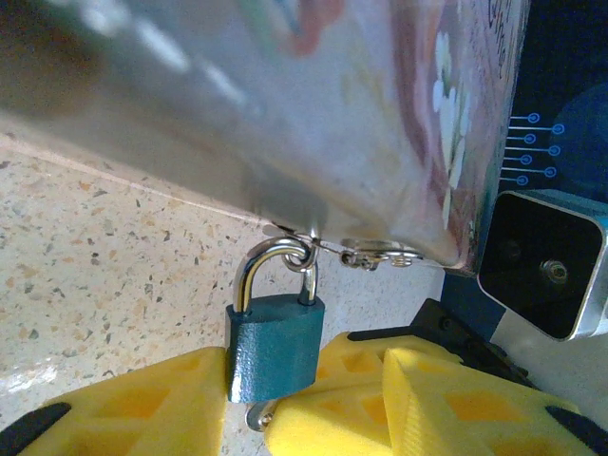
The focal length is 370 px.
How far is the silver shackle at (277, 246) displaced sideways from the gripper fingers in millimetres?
left: 8mm
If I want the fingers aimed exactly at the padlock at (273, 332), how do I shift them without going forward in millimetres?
left: 8mm and up: 11mm
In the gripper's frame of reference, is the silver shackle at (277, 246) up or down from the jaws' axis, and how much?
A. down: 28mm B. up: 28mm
B.
